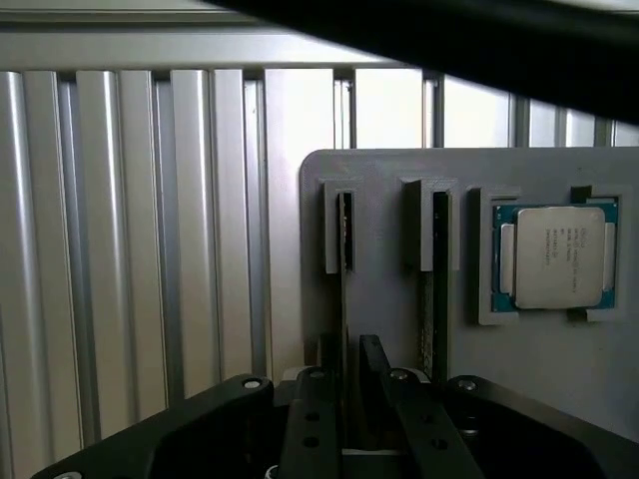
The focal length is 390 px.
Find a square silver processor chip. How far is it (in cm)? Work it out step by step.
Location: (560, 239)
Opposite edges: (558, 308), (560, 206)
Apparent span = sqrt((560 - 558)^2 + (308 - 206)^2) = 102 px
Physical span: about 4.2 cm
Distance from the camera = focal length * physical span / apparent span = 390 * 4.2 / 102 = 16.1 cm
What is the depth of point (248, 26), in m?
0.171
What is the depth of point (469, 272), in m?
0.172
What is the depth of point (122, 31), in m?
0.169
